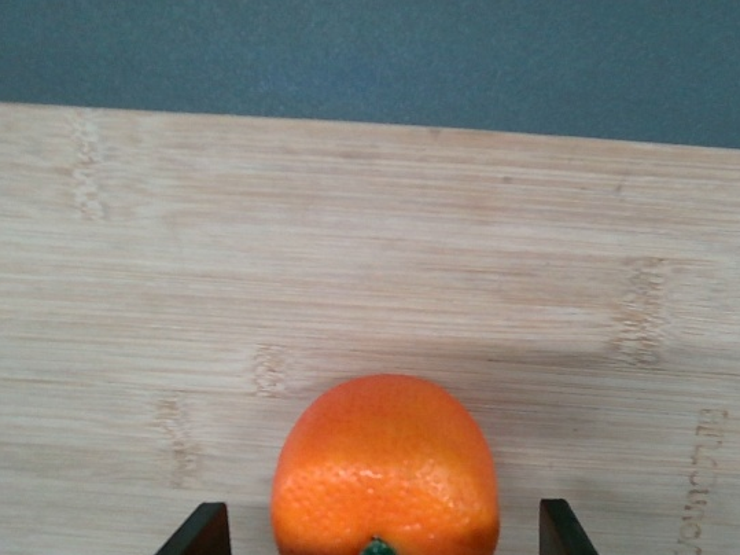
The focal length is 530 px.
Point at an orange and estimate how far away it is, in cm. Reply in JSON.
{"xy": [386, 502], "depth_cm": 13.2}
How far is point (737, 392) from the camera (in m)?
0.180
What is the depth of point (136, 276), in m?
0.178
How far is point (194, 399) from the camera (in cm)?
18.7
